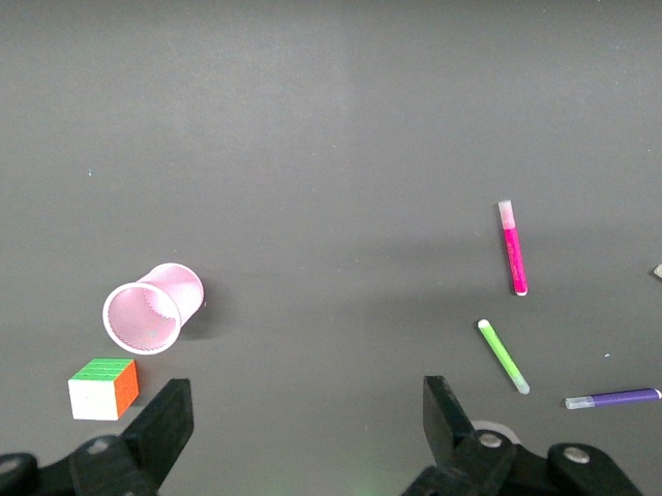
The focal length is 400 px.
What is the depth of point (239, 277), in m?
0.55
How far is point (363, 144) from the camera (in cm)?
50.2
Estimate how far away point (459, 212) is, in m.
0.52
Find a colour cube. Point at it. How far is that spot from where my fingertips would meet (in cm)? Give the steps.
Where the fingertips would meet: at (309, 403), depth ≈ 16.4 cm
Colour cube: at (104, 388), depth ≈ 52.9 cm
Ahead = object depth - fingertip depth = 52.9 - 16.4 = 36.5 cm
Right of the fingertips ≈ -29.5 cm
Down from the fingertips ≈ 11.9 cm
Straight-line distance = √(ahead² + right² + down²) = √(36.5² + (-29.5)² + 11.9²) = 48.4 cm
